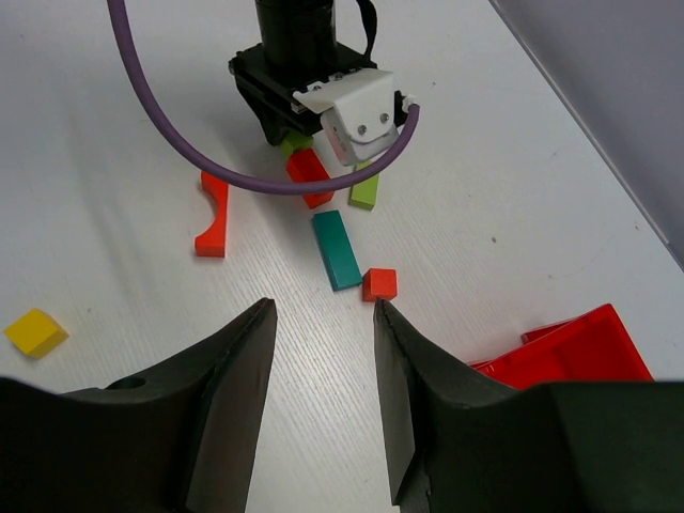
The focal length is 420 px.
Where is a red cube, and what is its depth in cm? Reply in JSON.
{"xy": [379, 283], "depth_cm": 37.4}
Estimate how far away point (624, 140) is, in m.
0.54
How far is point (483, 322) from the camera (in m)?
0.41
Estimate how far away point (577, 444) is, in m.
0.03
